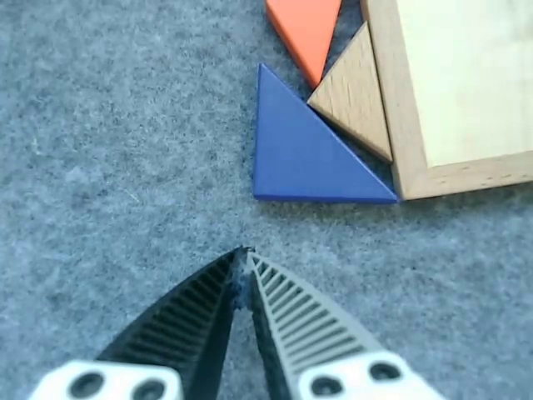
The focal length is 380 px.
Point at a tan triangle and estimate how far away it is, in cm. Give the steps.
Position in the image: (346, 97)
Opposite edges: (309, 104), (380, 91)
Size in pixels = √((380 - 309)² + (104 - 91)²) = 72 px
Actual size ≈ 2.3 cm
Depth = focal length × actual size / size in pixels = 380 × 2.3 / 72 = 12.1 cm
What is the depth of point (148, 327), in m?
0.088
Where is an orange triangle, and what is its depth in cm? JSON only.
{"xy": [304, 22], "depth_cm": 12.2}
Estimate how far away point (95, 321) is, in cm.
13.5
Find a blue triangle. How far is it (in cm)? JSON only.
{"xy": [304, 164], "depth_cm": 12.0}
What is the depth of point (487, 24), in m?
0.122
